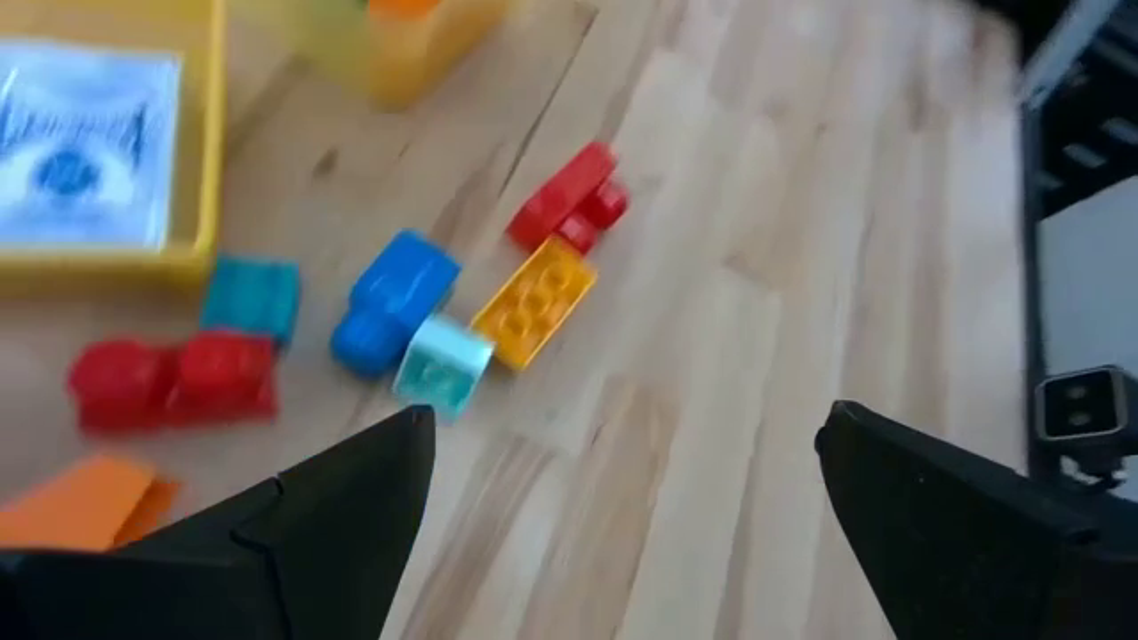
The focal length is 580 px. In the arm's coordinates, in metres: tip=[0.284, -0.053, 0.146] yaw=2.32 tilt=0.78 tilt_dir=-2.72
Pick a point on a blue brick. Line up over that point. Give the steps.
Blue brick: at (255, 285)
Where the gripper would land: (485, 500)
Error right in the picture ≈ -0.103 m
Error up in the picture ≈ 0.080 m
Picture right, in the arm's axes = (cos(yaw), sin(yaw)) = (cos(2.32), sin(2.32)) = (-0.681, 0.732)
Picture up, in the arm's axes = (-sin(yaw), cos(yaw)) = (-0.732, -0.681)
Move = error right × picture right + error up × picture up = -0.103 × (-0.681, 0.732) + 0.080 × (-0.732, -0.681) = (0.012, -0.130) m
Goal = tip + move = (0.284, -0.053) + (0.012, -0.130) = (0.296, -0.183) m
Distance to move = √(0.012² + (-0.130)²) = 0.131 m
Lined up to begin with (within 0.02 m)? 0.131 ≥ 0.02, so no
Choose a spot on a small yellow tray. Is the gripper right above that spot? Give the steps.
Small yellow tray: at (144, 25)
Where the gripper would land: (485, 500)
Error right in the picture ≈ -0.175 m
Error up in the picture ≈ 0.205 m
Picture right, in the arm's axes = (cos(yaw), sin(yaw)) = (cos(2.32), sin(2.32)) = (-0.681, 0.732)
Picture up, in the arm's axes = (-sin(yaw), cos(yaw)) = (-0.732, -0.681)
Move = error right × picture right + error up × picture up = -0.175 × (-0.681, 0.732) + 0.205 × (-0.732, -0.681) = (-0.031, -0.268) m
Goal = tip + move = (0.284, -0.053) + (-0.031, -0.268) = (0.253, -0.321) m
Distance to move = √((-0.031)² + (-0.268)²) = 0.270 m
Lined up (within 0.02 m)? 0.270 ≥ 0.02, so no
